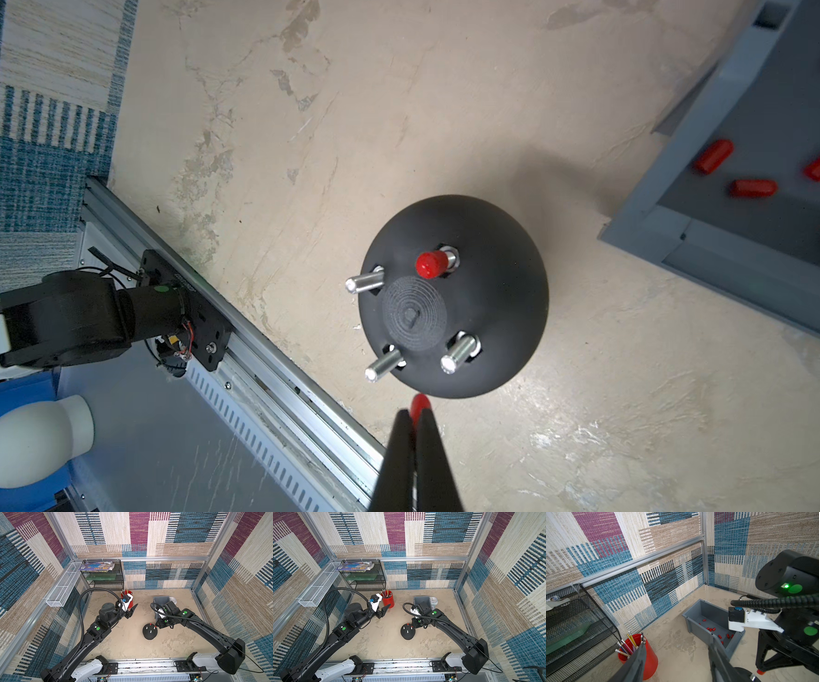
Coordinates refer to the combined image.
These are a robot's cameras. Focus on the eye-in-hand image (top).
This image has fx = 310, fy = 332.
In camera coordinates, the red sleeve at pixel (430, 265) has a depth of 5.0in.
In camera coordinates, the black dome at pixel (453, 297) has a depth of 5.8in.
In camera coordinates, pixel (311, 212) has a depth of 13.2in.
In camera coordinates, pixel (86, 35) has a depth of 18.7in.
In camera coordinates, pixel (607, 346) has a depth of 8.6in.
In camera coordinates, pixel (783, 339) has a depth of 7.1in.
